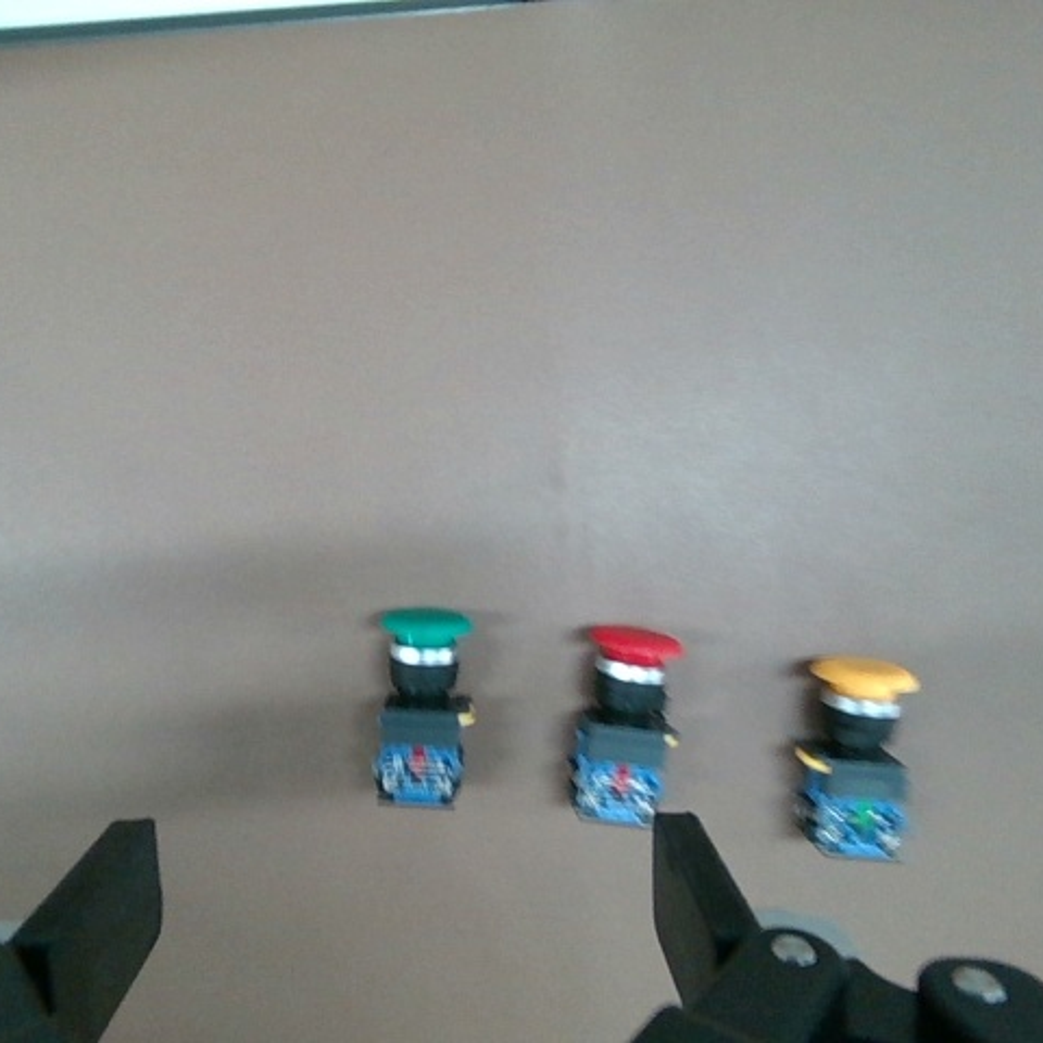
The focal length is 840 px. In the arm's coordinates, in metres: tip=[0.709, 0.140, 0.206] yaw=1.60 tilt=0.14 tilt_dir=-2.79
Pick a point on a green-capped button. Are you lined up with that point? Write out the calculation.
Green-capped button: pixel (420, 629)
Where the gripper would land: (451, 679)
Offset right in the picture ~ -0.011 m
Offset up in the picture ~ 0.022 m
Picture right, in the arm's axes = (cos(yaw), sin(yaw)) = (cos(1.60), sin(1.60)) = (-0.029, 1.000)
Picture up, in the arm's axes = (-sin(yaw), cos(yaw)) = (-1.000, -0.029)
Move = offset right * picture right + offset up * picture up = -0.011 * (-0.029, 1.000) + 0.022 * (-1.000, -0.029) = (-0.022, -0.012) m
Goal = tip + move = (0.709, 0.140) + (-0.022, -0.012) = (0.687, 0.128) m
Distance to move = sqrt((-0.022)**2 + (-0.012)**2) = 0.025 m
Lined up (within 0.02 m)? 0.025 >= 0.02, so no
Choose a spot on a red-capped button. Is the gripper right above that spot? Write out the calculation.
Red-capped button: pixel (633, 646)
Where the gripper would land: (451, 679)
Offset right in the picture ~ 0.073 m
Offset up in the picture ~ 0.014 m
Picture right, in the arm's axes = (cos(yaw), sin(yaw)) = (cos(1.60), sin(1.60)) = (-0.029, 1.000)
Picture up, in the arm's axes = (-sin(yaw), cos(yaw)) = (-1.000, -0.029)
Move = offset right * picture right + offset up * picture up = 0.073 * (-0.029, 1.000) + 0.014 * (-1.000, -0.029) = (-0.016, 0.073) m
Goal = tip + move = (0.709, 0.140) + (-0.016, 0.073) = (0.693, 0.213) m
Distance to move = sqrt((-0.016)**2 + 0.073**2) = 0.075 m
Lined up (within 0.02 m)? 0.075 >= 0.02, so no
